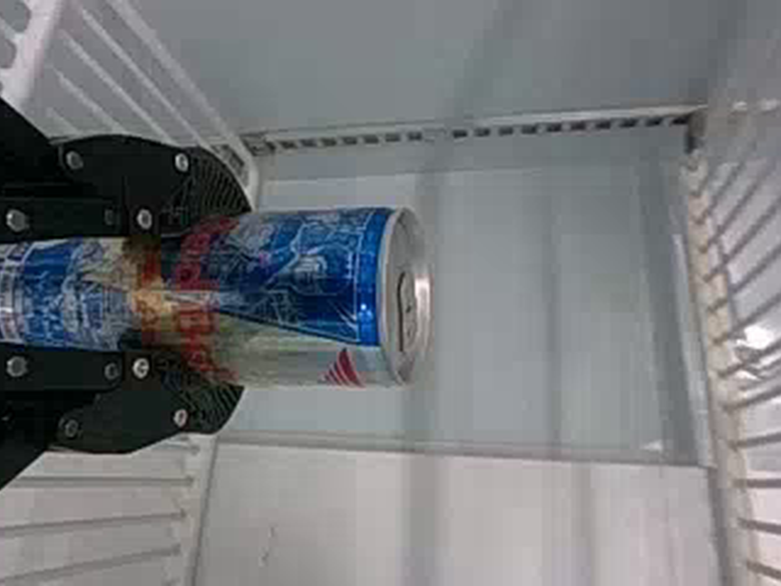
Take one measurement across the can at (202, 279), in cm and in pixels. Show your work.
True span ≈ 4.4 cm
Endpoints: (202, 223), (202, 369)
Apparent span = 369 - 223 = 146 px
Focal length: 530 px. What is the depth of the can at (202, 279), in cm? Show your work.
Distance = focal length * true span / apparent span = 530 * 4.4 / 146 = 16.0 cm
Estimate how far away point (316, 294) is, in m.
0.146
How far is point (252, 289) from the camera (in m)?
0.150
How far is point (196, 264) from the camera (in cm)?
15.6
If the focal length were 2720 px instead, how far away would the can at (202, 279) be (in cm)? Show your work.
Distance = focal length * true span / apparent span = 2720 * 4.4 / 146 = 82.0 cm
